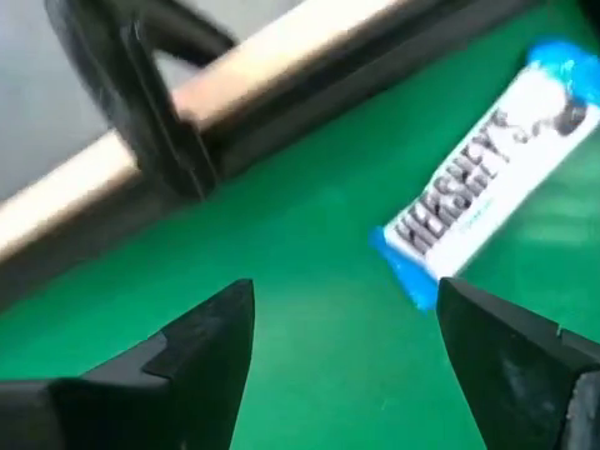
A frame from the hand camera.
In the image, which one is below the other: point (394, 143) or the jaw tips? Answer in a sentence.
The jaw tips appear below point (394, 143) in the image.
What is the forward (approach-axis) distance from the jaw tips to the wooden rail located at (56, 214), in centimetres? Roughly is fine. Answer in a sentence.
The axial distance from the jaws to the wooden rail located at (56, 214) is 8 centimetres.
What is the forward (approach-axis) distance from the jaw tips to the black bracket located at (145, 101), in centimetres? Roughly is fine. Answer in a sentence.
The axial distance from the jaws to the black bracket located at (145, 101) is 5 centimetres.
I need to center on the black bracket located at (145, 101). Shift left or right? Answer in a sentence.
The black bracket located at (145, 101) lies to the gripper's left.
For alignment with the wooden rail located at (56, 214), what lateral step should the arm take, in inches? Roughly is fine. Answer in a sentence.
Measured sideways from the fingers, the position of the wooden rail located at (56, 214) is 5 inches left.
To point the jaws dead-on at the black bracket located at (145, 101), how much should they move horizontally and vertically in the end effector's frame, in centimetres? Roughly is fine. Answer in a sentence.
The in-plane displacement from the gripper axis to the black bracket located at (145, 101) amounts to 7 centimetres left and 5 centimetres up.
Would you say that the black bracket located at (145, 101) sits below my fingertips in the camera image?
No.
